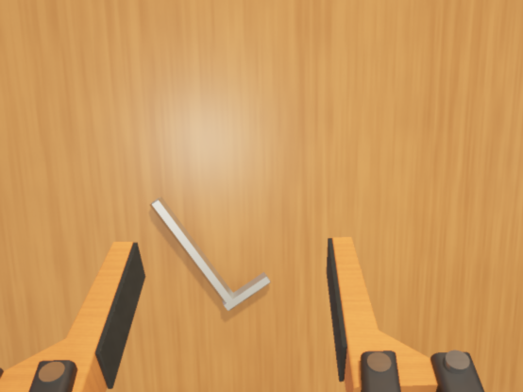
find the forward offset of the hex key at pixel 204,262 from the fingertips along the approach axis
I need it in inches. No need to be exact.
Looks like 4 inches.
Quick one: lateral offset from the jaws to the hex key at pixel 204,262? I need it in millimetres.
My estimate is 31 millimetres left.
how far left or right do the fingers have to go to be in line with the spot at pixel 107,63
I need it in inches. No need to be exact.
Approximately 3 inches left.
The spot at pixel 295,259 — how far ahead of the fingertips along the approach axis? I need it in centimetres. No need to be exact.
Approx. 12 centimetres.
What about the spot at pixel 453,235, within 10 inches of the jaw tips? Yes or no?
Yes
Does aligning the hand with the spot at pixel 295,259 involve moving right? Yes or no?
Yes
